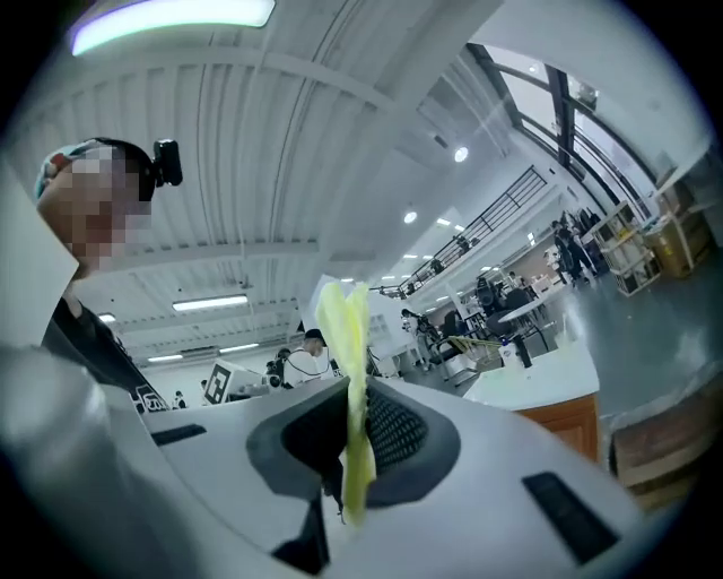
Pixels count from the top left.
**Identify whichever of the spot at pixel x=316, y=186 and the spot at pixel x=270, y=172 lies farther from the camera.
[A] the spot at pixel x=316, y=186
[B] the spot at pixel x=270, y=172**
[A] the spot at pixel x=316, y=186

**Range to the yellow cloth at x=349, y=329?
[A] 0.3 ft
[B] 0.5 ft**
[A] 0.3 ft

**Find the distance between the spot at pixel x=458, y=380 and the camera.
[A] 6.9 ft
[B] 12.1 ft
[C] 3.9 ft**
[A] 6.9 ft

**From the camera, how far is the spot at pixel x=292, y=268?
[A] 13.1 ft
[B] 18.8 ft
[C] 6.3 ft
[D] 9.1 ft**
[D] 9.1 ft

**For this image, determine the depth of the spot at pixel x=515, y=295.
[A] 8.7 ft
[B] 13.3 ft**
[A] 8.7 ft

**Could you estimate how far the spot at pixel x=334, y=197 is from the camera?
[A] 5.9 ft
[B] 3.4 ft**
[A] 5.9 ft

**dist the yellow cloth at x=349, y=329 to the spot at pixel x=515, y=295?
[A] 26.9 ft
[B] 13.0 ft**
[B] 13.0 ft

